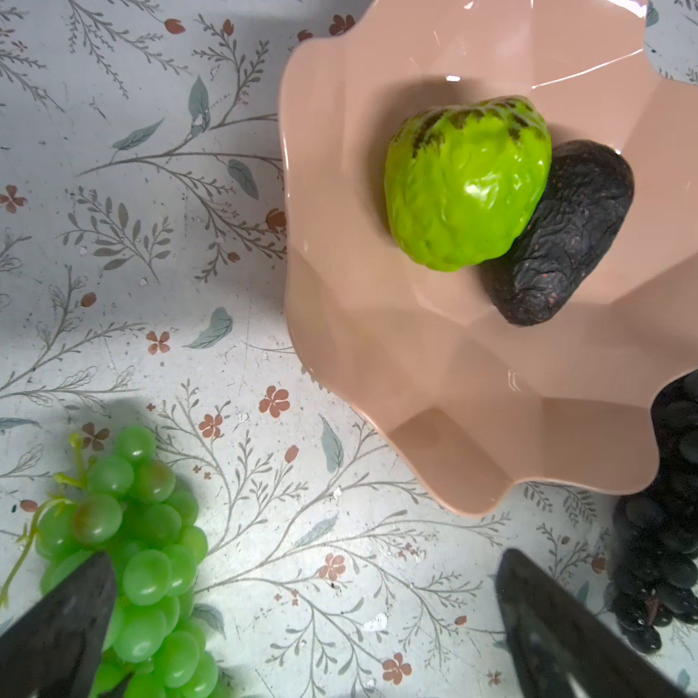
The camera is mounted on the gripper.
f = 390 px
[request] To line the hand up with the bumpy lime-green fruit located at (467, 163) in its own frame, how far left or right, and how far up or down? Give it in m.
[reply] 0.067 to the right, 0.079 up
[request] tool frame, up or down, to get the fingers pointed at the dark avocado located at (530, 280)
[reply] up
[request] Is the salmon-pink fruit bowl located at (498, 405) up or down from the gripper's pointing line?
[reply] down
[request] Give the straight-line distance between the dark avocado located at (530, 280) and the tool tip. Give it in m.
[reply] 0.175
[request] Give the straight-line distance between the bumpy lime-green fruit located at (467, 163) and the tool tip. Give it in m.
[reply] 0.153
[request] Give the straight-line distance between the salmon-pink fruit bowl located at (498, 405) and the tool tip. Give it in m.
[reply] 0.162
